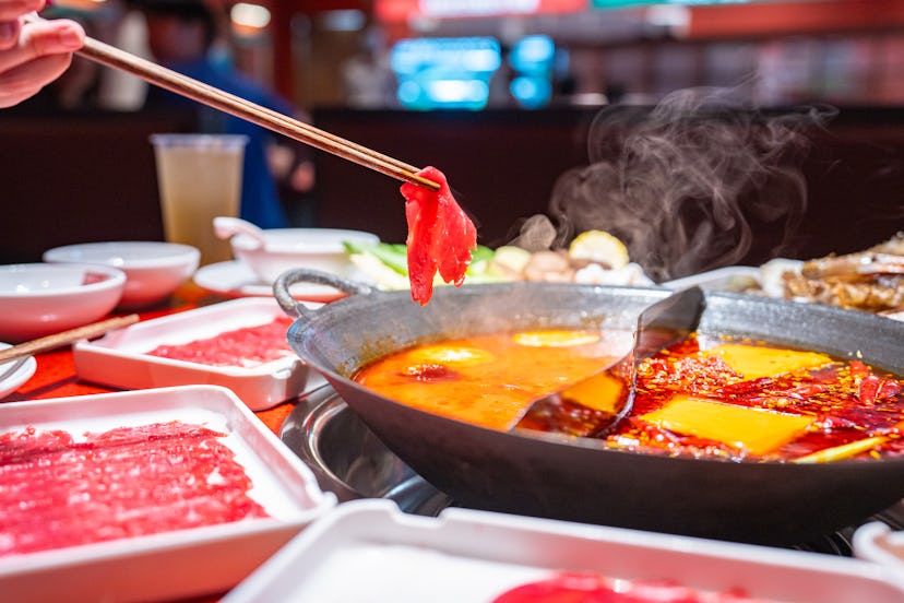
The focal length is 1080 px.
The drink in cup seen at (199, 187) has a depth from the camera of 105 centimeters.
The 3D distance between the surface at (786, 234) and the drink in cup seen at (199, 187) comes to 72 centimeters.
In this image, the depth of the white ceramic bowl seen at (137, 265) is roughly 82 centimeters.
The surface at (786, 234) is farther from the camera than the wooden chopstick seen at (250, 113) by 80 centimeters.
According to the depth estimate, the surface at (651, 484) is 48 centimeters from the camera.
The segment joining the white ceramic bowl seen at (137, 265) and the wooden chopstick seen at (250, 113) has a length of 32 centimeters.
